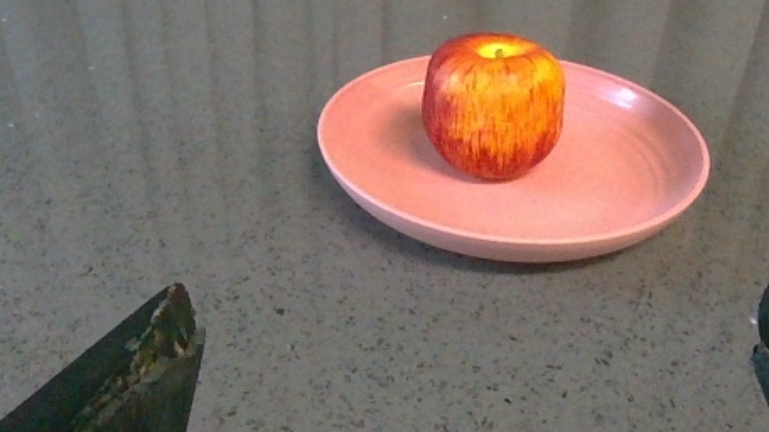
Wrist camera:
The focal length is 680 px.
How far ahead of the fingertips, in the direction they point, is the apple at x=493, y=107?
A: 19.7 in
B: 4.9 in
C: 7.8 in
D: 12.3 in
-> C: 7.8 in
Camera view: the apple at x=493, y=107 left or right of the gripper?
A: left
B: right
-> B: right
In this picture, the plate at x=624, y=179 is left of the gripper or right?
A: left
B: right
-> B: right
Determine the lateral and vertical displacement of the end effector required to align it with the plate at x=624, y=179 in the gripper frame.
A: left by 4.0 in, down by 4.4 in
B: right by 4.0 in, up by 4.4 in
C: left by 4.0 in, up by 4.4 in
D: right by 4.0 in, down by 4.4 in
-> D: right by 4.0 in, down by 4.4 in
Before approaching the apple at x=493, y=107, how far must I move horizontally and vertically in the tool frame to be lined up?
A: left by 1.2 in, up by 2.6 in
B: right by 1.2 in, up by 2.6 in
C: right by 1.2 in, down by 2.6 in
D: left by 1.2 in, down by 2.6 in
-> C: right by 1.2 in, down by 2.6 in
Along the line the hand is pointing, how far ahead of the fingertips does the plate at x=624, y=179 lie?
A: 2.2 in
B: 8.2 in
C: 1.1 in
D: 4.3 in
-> B: 8.2 in
